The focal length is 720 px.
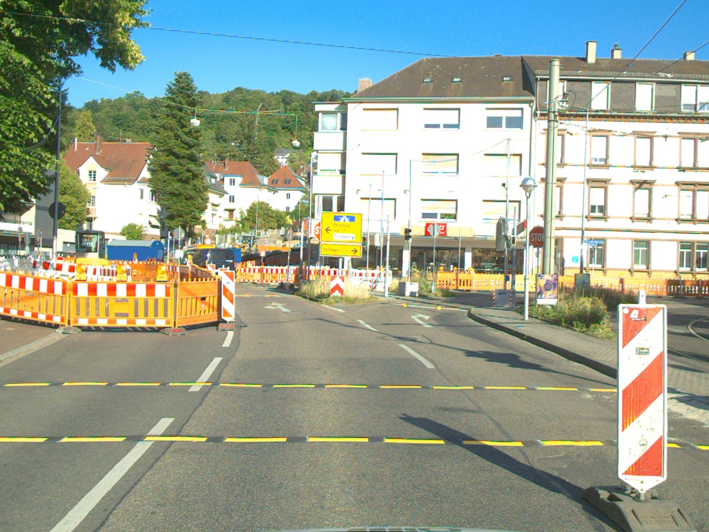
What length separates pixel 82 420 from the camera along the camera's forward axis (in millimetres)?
6905

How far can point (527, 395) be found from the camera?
27.7 ft

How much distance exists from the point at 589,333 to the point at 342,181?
36164 mm

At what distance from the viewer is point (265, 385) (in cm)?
884

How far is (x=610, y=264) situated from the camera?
156 feet

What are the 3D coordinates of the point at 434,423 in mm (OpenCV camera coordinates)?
(779, 1467, 7004)

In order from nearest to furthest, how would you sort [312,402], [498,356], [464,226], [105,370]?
[312,402]
[105,370]
[498,356]
[464,226]

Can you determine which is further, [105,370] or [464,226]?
[464,226]

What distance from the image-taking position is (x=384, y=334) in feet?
51.0

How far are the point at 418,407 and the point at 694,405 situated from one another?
10.2 feet

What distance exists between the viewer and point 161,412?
23.7 feet

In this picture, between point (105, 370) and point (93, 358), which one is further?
point (93, 358)

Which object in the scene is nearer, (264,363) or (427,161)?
(264,363)

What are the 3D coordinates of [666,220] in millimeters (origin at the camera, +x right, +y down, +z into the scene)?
(20831, -2928, 47382)

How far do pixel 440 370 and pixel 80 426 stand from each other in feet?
17.7

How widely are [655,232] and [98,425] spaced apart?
153 ft

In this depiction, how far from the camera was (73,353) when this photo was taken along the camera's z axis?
11.8m

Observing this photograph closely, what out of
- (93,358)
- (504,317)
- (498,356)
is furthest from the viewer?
(504,317)

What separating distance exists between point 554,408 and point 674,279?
3746 centimetres

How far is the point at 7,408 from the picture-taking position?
7.52 metres

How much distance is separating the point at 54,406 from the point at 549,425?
5072 mm

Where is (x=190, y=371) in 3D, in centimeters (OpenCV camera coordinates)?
(-226, 138, 991)

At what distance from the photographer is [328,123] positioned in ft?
168
